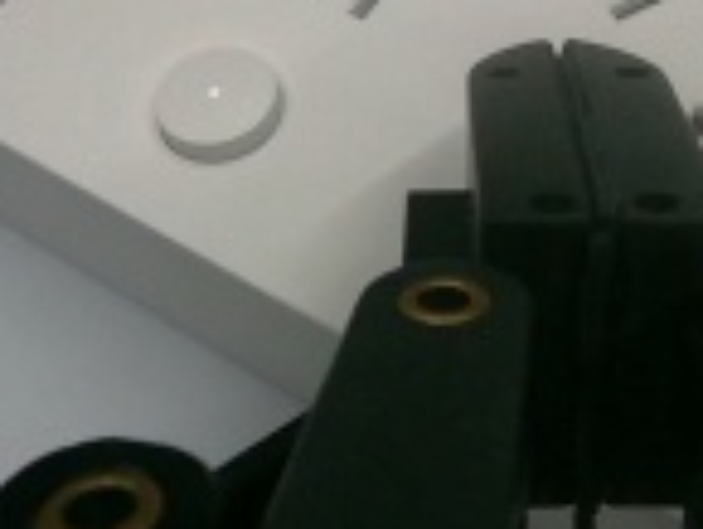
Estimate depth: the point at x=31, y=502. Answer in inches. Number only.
2.6
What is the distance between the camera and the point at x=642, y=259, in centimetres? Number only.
7.9
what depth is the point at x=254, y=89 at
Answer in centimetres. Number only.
12.0
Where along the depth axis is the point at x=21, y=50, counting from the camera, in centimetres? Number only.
13.1
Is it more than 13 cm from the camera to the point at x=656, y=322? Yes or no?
no
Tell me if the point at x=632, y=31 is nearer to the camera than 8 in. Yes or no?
yes
